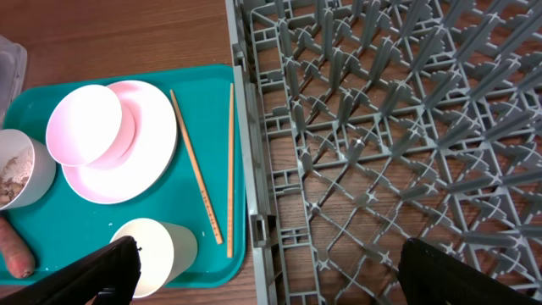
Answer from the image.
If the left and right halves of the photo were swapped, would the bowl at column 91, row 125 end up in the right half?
yes
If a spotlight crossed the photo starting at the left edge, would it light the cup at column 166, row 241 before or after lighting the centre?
before
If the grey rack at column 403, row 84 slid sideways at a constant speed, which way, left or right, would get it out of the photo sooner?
right
